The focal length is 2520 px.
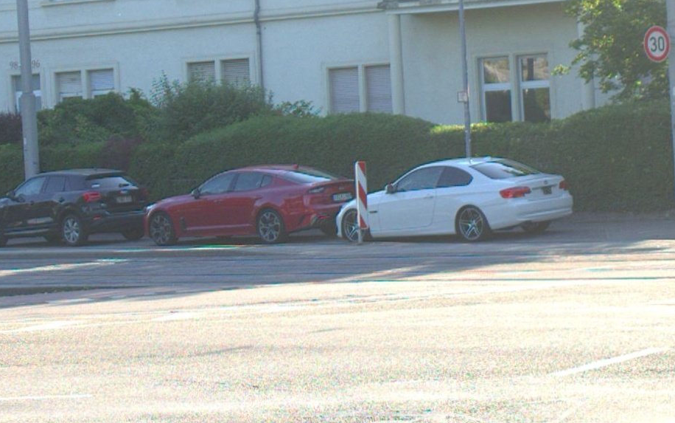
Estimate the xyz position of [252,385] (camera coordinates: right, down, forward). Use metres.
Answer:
(-0.50, 1.01, 14.83)

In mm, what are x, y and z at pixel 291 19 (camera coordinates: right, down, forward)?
(-1249, -5220, 69052)

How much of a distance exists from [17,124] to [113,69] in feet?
17.1

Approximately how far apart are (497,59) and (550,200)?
81.0ft

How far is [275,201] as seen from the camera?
46.7m

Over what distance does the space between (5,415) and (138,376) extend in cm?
212

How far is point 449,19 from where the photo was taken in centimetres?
6695

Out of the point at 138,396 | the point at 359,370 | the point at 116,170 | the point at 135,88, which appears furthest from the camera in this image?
the point at 135,88

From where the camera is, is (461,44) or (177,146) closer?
(177,146)

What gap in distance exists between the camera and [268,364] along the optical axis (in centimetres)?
1609

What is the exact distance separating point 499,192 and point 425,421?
2982 centimetres

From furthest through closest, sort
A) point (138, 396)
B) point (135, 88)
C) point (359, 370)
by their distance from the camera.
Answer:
point (135, 88) → point (359, 370) → point (138, 396)

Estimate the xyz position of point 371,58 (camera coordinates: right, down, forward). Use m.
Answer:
(0.91, -4.08, 68.10)

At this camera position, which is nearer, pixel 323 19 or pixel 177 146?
pixel 177 146

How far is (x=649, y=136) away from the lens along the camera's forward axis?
145 ft

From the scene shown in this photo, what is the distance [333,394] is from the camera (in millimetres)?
14137

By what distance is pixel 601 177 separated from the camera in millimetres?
44883

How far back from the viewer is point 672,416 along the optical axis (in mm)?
12733

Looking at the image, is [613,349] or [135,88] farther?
[135,88]

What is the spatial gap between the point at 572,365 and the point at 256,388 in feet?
6.55

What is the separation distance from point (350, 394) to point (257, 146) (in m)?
37.5

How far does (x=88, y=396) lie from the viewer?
1436cm

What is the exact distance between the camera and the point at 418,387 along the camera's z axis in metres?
14.3
